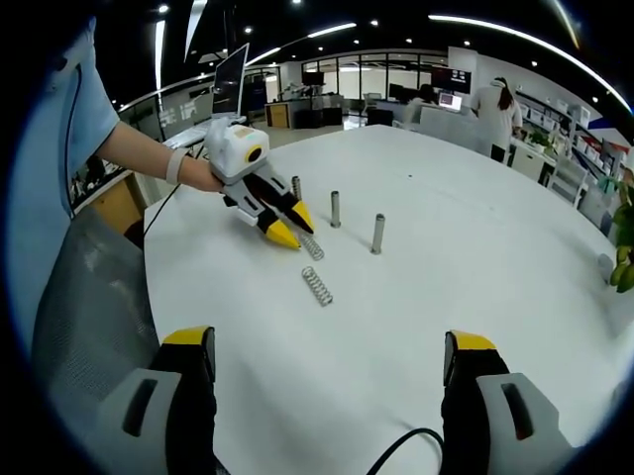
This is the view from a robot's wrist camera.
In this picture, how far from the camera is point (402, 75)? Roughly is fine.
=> 4.02 meters.
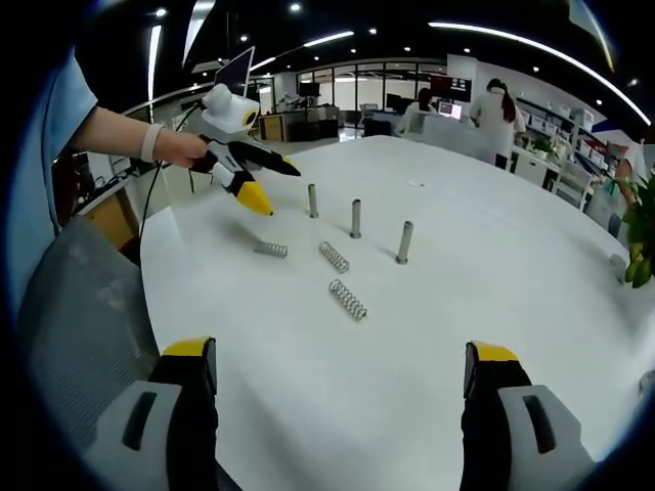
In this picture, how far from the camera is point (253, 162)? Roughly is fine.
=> 0.29 meters.
